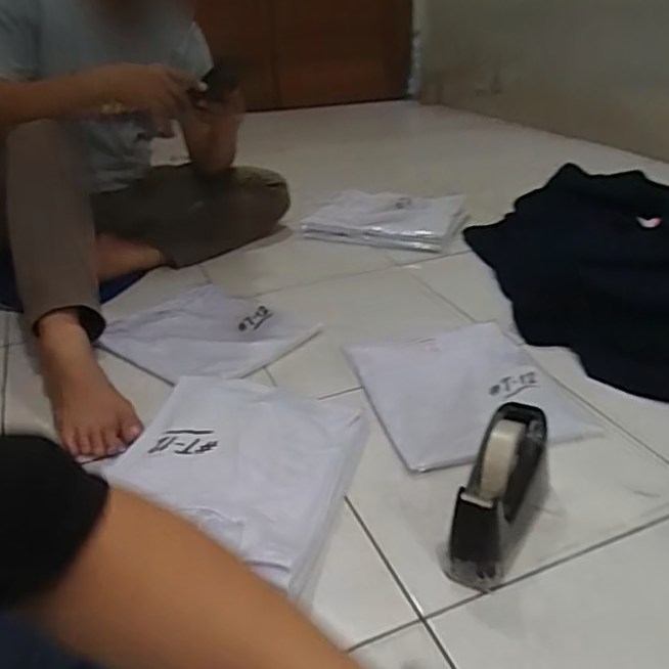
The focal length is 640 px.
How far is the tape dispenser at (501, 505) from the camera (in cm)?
70.5
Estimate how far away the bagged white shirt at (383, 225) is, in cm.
156.8
